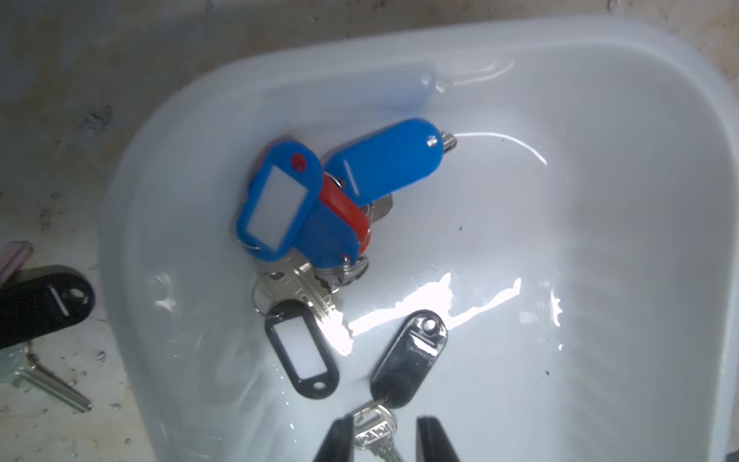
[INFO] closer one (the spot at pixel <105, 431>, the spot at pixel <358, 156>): the spot at pixel <358, 156>
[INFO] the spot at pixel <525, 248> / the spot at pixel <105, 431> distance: 21.1 centimeters
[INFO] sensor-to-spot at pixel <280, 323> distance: 14.9 centimeters
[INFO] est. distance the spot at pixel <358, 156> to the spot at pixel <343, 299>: 5.9 centimeters
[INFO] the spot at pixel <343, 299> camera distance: 14.9 centimeters
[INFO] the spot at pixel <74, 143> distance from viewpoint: 14.0 centimeters
